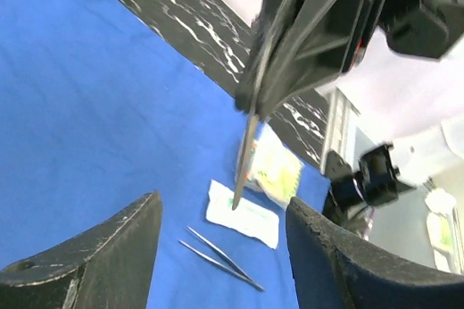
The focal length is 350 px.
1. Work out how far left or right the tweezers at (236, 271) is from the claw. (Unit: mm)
Close to 16 mm right.
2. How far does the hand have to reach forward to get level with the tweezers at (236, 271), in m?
Still 0.098 m.
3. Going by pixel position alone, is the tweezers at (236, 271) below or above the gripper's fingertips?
In the image, the tweezers at (236, 271) is below the gripper's fingertips.
